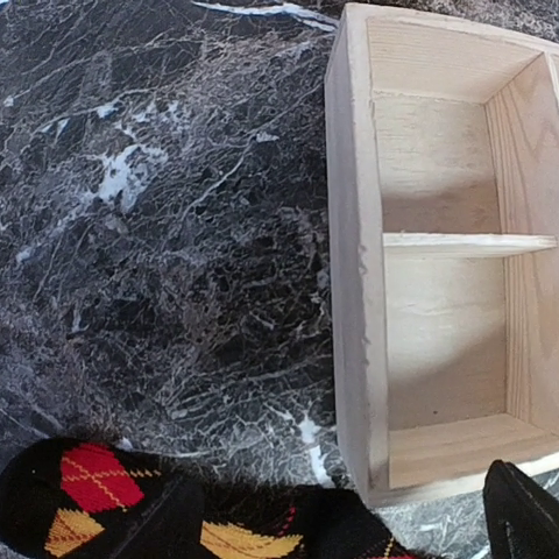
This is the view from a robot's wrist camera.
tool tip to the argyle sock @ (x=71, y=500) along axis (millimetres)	15
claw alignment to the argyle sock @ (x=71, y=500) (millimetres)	115 left and 51 down
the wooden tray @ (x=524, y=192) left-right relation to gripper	right
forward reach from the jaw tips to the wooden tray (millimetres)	90
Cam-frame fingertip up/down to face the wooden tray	up
